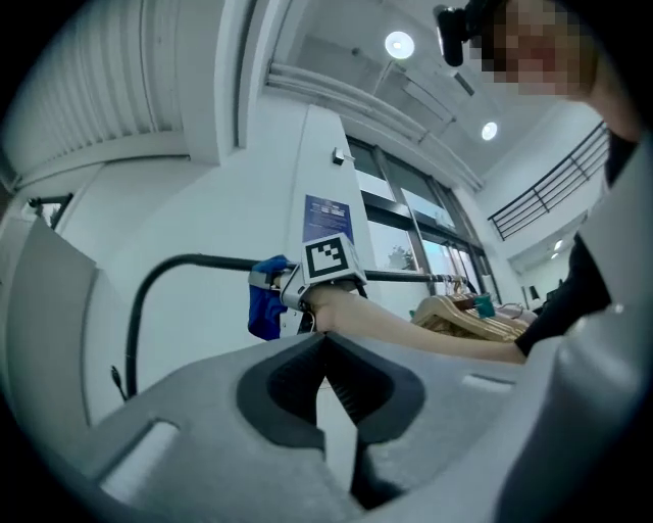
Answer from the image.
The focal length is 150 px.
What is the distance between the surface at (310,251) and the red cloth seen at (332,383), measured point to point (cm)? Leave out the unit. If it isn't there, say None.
None
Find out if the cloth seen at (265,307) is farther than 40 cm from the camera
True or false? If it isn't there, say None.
false
